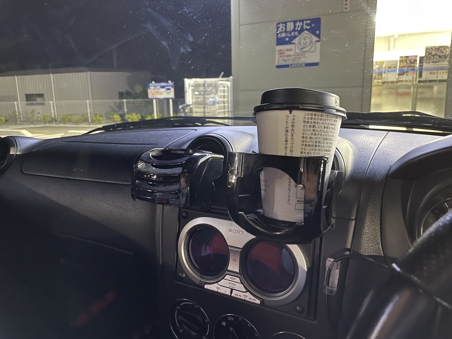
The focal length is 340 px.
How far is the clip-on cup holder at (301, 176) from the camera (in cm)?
35.7
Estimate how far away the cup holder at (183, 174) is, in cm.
42.3
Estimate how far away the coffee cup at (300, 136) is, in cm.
34.3
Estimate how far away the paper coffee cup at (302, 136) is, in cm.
34.3
